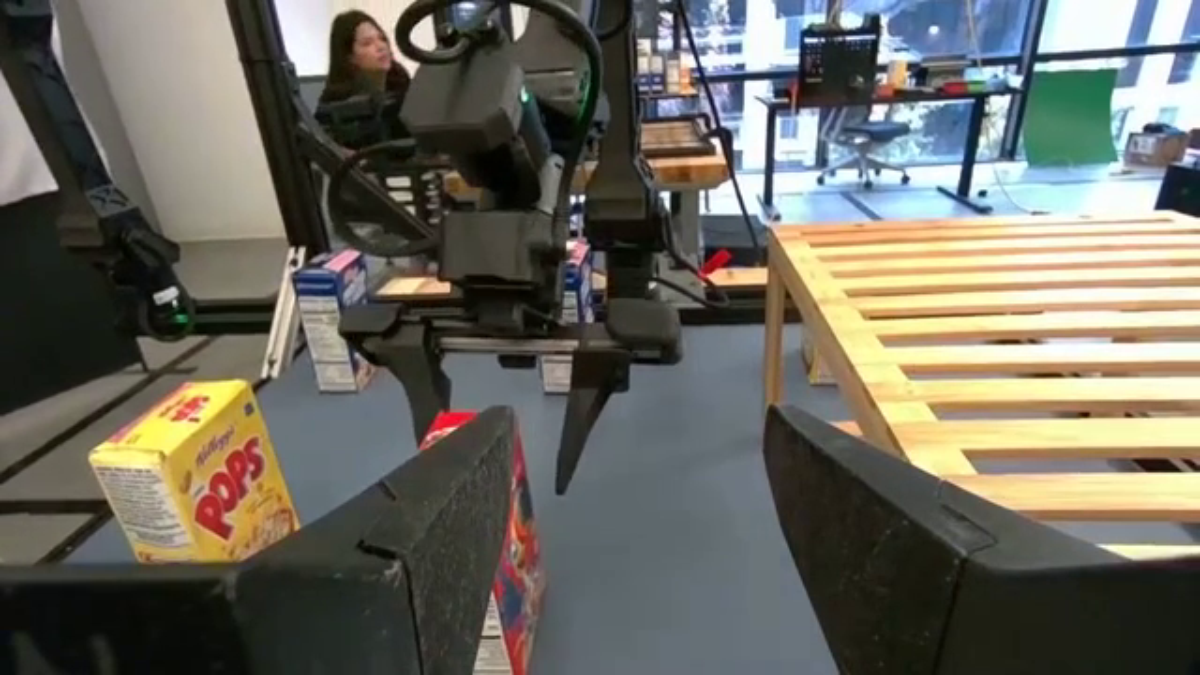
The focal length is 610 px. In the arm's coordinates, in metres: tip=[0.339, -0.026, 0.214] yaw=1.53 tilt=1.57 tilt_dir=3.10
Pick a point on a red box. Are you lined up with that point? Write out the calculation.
Red box: at (518, 587)
Spot straight below the gripper: (653, 645)
Offset right in the image ≈ -0.056 m
Offset up in the image ≈ 0.140 m
Image right, in the arm's axes = (cos(yaw), sin(yaw)) = (cos(1.53), sin(1.53)) = (0.041, 0.999)
Image up, in the arm's axes = (-sin(yaw), cos(yaw)) = (-0.999, 0.041)
Move = offset right × image right + offset up × image up = -0.056 × (0.041, 0.999) + 0.140 × (-0.999, 0.041) = (-0.142, -0.050) m
Goal = tip + move = (0.339, -0.026) + (-0.142, -0.050) = (0.197, -0.076) m
Distance to move = √((-0.142)² + (-0.050)²) = 0.151 m
Lined up (within 0.02 m)? 0.151 ≥ 0.02, so no
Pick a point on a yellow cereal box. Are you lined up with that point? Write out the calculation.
Yellow cereal box: at (190, 475)
Spot straight below the gripper: (653, 645)
Offset right in the image ≈ -0.218 m
Offset up in the image ≈ 0.159 m
Image right, in the arm's axes = (cos(yaw), sin(yaw)) = (cos(1.53), sin(1.53)) = (0.041, 0.999)
Image up, in the arm's axes = (-sin(yaw), cos(yaw)) = (-0.999, 0.041)
Move = offset right × image right + offset up × image up = -0.218 × (0.041, 0.999) + 0.159 × (-0.999, 0.041) = (-0.168, -0.211) m
Goal = tip + move = (0.339, -0.026) + (-0.168, -0.211) = (0.171, -0.237) m
Distance to move = √((-0.168)² + (-0.211)²) = 0.270 m
Lined up (within 0.02 m)? 0.270 ≥ 0.02, so no
